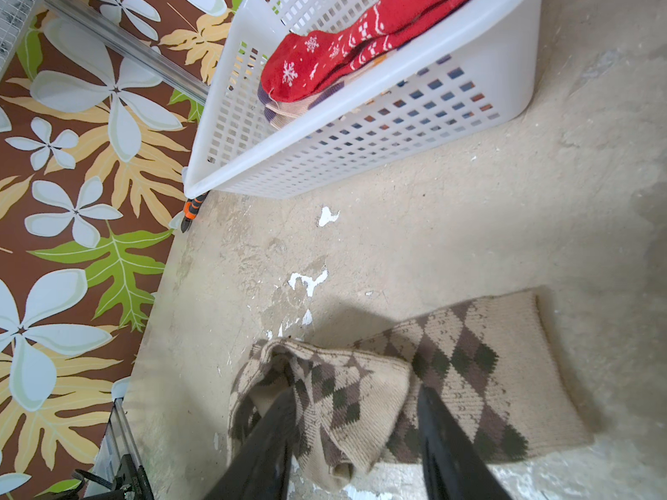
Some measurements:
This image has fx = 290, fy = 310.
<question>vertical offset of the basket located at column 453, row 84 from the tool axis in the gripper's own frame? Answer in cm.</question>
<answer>Up by 9.1 cm.</answer>
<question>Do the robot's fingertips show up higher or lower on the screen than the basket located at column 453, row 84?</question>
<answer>Lower.</answer>
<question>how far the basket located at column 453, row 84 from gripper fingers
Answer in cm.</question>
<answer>14.4 cm.</answer>
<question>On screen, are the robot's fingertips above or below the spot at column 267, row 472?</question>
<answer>Above.</answer>
